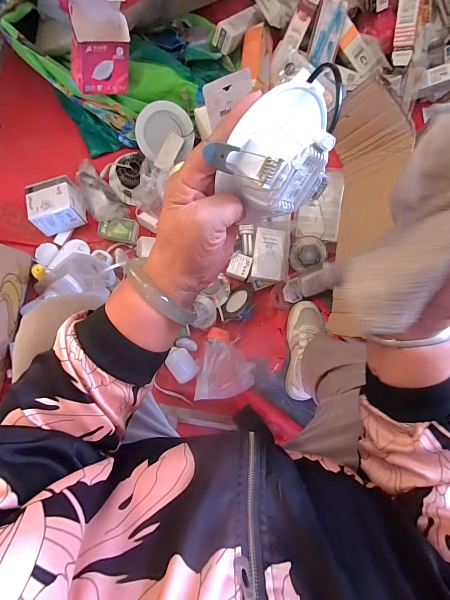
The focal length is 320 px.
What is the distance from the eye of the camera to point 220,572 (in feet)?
0.595

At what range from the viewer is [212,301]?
2.502ft

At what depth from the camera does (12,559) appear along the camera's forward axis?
0.150 metres

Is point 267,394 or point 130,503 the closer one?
point 130,503

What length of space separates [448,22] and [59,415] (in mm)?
1233

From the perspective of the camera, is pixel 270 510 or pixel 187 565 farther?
pixel 270 510

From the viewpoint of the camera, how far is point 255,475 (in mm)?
251

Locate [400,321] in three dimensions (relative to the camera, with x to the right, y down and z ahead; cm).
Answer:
(11.5, 1.4, 20.7)

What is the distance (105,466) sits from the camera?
0.795 feet

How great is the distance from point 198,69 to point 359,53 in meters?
0.423

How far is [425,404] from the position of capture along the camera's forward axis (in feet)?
0.862

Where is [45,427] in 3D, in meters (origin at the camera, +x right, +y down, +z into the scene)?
(-0.143, 0.102, 0.255)

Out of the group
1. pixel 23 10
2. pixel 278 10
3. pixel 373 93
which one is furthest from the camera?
pixel 278 10

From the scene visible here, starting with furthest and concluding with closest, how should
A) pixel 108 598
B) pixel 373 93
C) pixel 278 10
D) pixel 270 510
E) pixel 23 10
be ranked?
pixel 278 10, pixel 23 10, pixel 373 93, pixel 270 510, pixel 108 598

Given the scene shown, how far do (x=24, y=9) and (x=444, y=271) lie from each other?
97.3cm

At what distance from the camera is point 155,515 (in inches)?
8.80

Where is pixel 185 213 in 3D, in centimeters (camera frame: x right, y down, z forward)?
(-2.7, -6.0, 21.9)

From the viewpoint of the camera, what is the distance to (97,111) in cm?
74.1

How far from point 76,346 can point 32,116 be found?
0.855 m

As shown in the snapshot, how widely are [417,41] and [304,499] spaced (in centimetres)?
111.0

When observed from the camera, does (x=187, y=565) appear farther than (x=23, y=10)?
No

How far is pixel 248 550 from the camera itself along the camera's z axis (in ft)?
0.656

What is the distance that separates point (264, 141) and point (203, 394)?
0.598m
